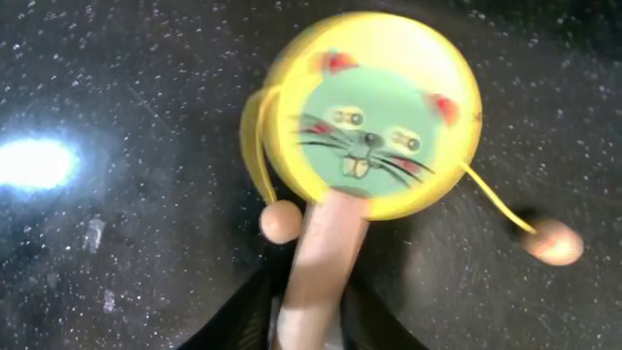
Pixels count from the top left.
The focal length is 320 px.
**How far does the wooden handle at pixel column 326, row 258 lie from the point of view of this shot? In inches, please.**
2.9 in.

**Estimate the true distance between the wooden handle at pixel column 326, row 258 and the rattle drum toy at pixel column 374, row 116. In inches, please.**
1.3 in.

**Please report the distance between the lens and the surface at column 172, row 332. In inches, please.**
3.9 in.

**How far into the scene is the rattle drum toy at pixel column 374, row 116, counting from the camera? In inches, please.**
2.6 in.

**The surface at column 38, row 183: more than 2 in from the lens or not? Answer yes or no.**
Yes.

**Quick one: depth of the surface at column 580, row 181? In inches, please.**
3.4 in.

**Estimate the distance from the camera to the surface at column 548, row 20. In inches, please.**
3.1 in.

